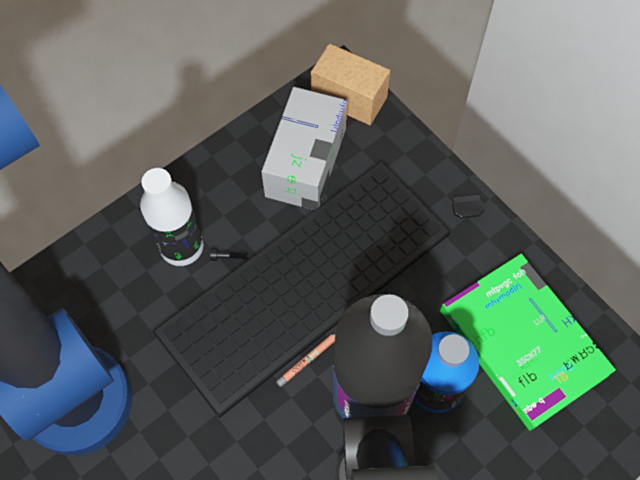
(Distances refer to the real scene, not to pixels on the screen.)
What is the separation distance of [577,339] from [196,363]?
1.445 ft

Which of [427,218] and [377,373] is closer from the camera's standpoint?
[377,373]

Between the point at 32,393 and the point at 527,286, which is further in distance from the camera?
the point at 527,286

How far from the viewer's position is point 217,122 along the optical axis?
216.9 cm

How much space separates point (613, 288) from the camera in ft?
5.541

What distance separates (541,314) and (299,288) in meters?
0.286

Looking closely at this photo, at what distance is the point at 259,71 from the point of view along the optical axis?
2232 mm

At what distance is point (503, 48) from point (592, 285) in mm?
561

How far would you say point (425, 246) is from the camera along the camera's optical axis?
1.028 m

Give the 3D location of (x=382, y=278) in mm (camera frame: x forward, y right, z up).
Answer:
(1011, 75, -46)

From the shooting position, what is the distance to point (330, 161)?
1.051 meters

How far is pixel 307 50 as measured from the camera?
2259mm

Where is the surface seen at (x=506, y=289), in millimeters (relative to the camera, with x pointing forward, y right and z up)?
(994, 221, -59)

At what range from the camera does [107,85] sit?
221.7 cm

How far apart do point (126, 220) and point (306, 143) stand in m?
0.248

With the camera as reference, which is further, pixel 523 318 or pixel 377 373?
pixel 523 318

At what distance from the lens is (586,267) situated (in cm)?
172.5

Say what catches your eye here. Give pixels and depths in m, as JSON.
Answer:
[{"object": "bottle", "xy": [170, 218], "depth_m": 0.921}]
